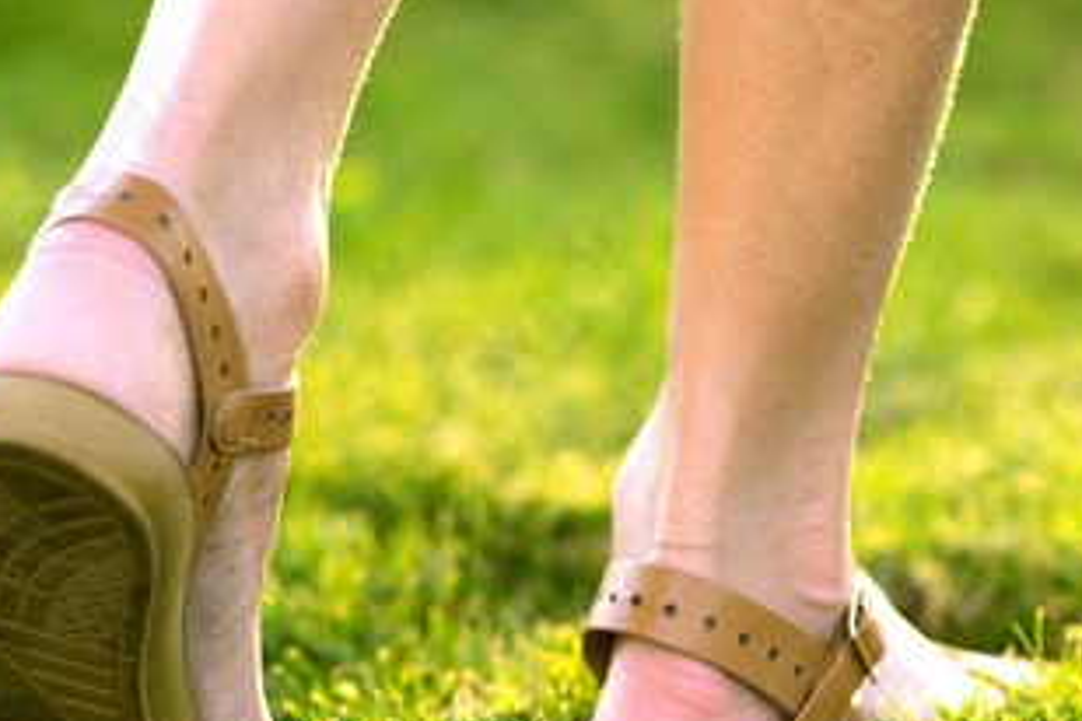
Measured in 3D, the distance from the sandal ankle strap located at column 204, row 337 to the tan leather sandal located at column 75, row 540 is seven centimetres.
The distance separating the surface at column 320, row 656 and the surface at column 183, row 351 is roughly twenty-five centimetres.
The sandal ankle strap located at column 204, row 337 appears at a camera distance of sixty-eight centimetres.
